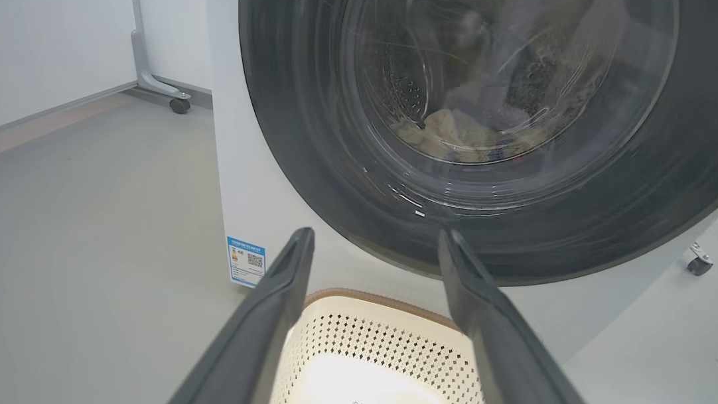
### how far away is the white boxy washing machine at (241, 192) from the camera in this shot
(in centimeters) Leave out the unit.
47.3

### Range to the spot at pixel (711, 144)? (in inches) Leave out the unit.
9.8

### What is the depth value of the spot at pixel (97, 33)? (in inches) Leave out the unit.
37.8

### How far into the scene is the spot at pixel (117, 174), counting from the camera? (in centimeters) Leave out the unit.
86.2

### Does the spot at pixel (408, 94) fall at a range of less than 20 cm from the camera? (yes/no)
no

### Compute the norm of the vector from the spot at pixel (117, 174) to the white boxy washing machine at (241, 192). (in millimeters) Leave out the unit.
610

